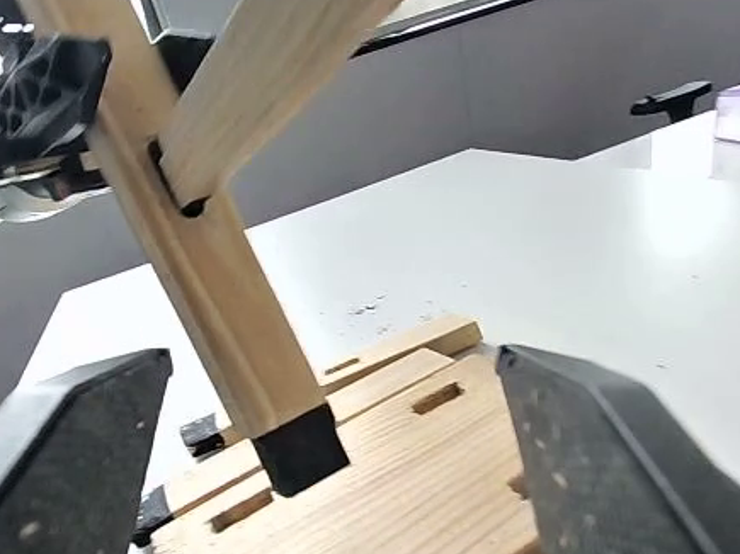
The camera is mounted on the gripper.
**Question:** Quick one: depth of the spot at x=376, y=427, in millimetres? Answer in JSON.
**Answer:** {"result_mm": 307}

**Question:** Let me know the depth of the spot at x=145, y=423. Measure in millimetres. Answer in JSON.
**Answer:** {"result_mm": 86}

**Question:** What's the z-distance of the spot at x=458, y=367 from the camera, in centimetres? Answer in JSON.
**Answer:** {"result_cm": 34.3}

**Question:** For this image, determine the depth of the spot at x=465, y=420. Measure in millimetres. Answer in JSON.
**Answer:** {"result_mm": 294}

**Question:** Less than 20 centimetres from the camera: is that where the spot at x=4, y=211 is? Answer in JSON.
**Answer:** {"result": false}

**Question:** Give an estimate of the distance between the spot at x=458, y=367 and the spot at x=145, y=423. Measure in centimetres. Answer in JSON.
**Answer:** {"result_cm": 27.8}

